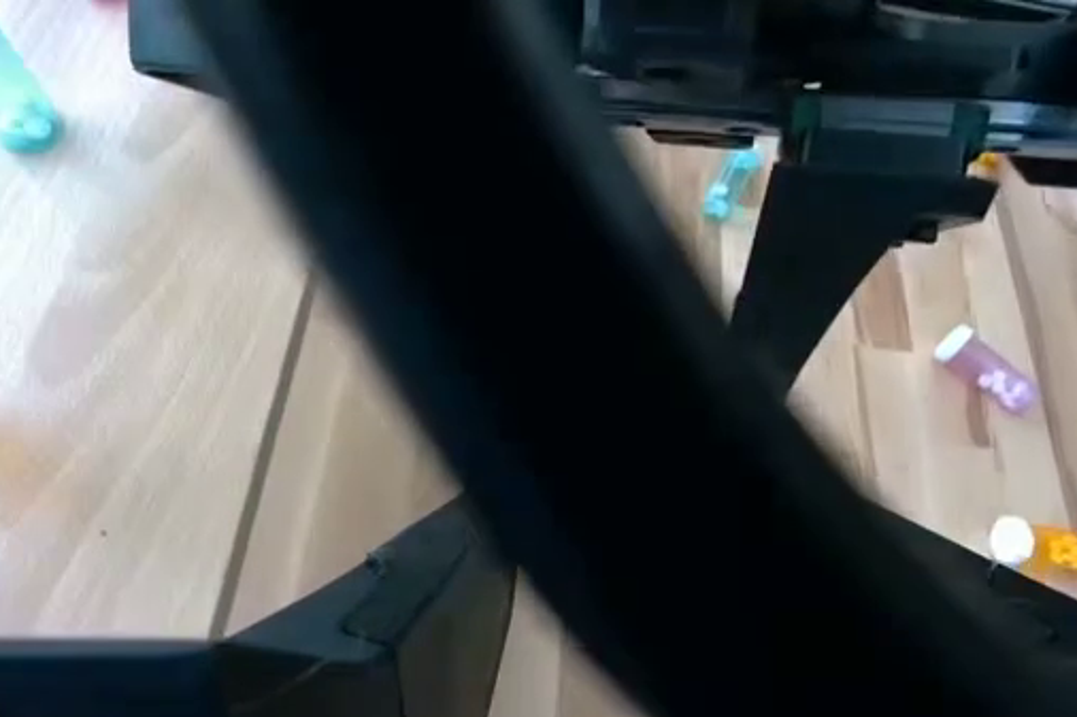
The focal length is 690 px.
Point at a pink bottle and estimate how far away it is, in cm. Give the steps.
Location: (965, 354)
Edges: (947, 337), (1027, 408)
Span in pixels = sqrt((1027 - 947)**2 + (408 - 337)**2) = 107 px
Actual span ~ 6.9 cm
Depth = focal length * actual span / span in pixels = 690 * 6.9 / 107 = 44.5 cm
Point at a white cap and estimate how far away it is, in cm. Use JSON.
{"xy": [1012, 532], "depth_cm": 40.5}
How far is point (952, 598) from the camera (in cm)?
7.0
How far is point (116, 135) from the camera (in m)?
0.27
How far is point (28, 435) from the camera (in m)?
0.22
